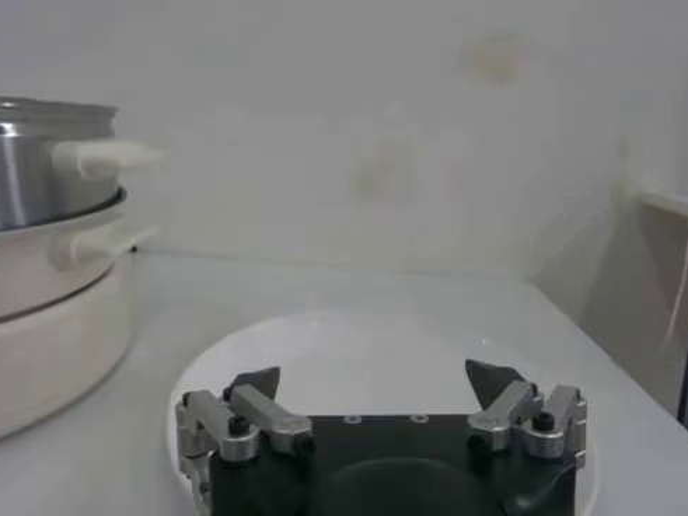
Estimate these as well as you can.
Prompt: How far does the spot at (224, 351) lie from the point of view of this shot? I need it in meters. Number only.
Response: 0.407

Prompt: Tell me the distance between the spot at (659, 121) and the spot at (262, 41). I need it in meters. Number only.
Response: 0.572

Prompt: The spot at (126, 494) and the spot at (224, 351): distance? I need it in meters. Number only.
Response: 0.141

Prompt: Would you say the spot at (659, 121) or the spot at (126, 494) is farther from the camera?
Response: spot at (659, 121)

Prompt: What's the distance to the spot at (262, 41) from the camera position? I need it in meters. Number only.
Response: 0.645

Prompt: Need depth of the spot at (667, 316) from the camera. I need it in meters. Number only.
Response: 0.731

